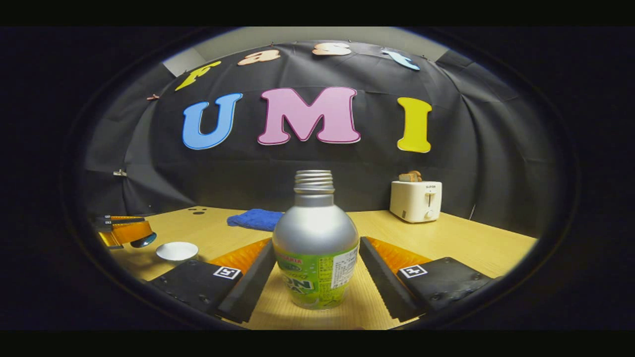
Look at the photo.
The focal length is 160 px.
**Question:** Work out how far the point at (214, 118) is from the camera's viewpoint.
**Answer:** 18.8 in

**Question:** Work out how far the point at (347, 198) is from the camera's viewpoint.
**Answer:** 24.3 in

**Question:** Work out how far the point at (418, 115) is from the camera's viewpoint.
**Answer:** 21.2 in

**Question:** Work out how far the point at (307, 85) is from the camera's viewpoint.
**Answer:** 19.9 in

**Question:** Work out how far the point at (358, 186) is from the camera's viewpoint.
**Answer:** 23.8 in

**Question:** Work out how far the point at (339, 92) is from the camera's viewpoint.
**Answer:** 20.3 in

